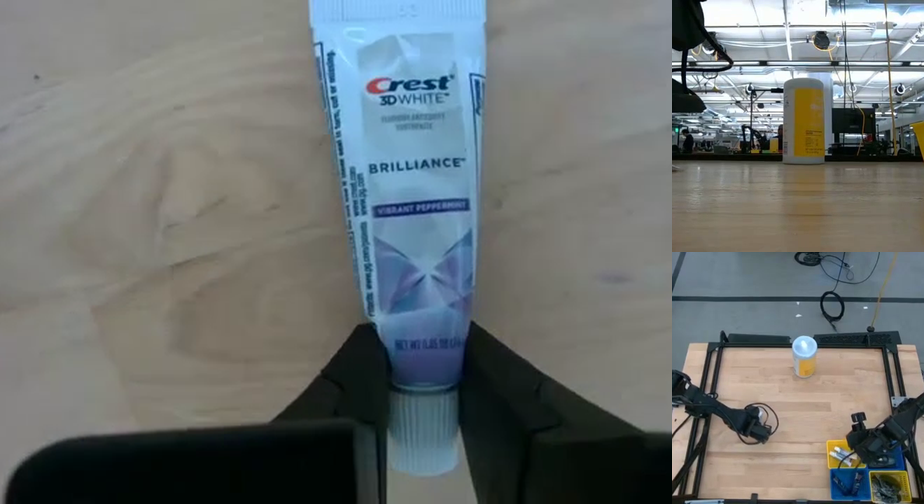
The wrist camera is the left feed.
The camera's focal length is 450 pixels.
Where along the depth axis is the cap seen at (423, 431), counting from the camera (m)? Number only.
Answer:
0.089
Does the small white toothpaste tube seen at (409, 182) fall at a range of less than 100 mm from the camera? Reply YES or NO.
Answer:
YES
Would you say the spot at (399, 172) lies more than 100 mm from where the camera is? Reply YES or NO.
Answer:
NO
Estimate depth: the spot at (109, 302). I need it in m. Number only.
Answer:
0.107
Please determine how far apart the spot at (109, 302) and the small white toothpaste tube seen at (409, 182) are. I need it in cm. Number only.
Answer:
7.4
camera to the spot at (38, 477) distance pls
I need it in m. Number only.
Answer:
0.039
